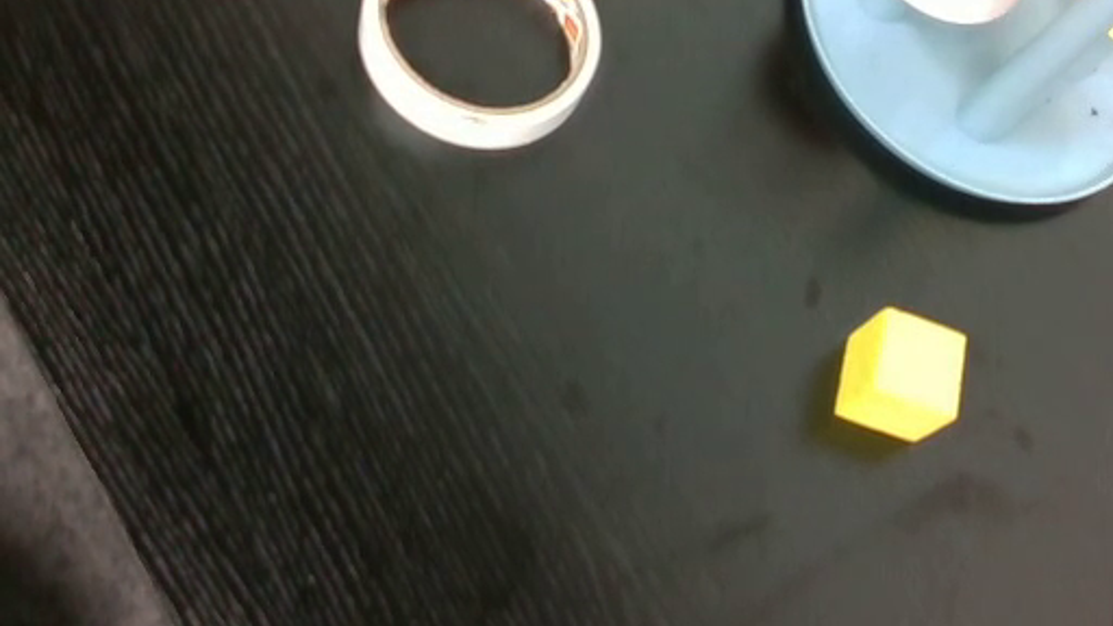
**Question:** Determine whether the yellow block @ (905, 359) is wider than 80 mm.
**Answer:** no

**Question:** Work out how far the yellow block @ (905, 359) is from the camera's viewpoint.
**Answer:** 0.476 m

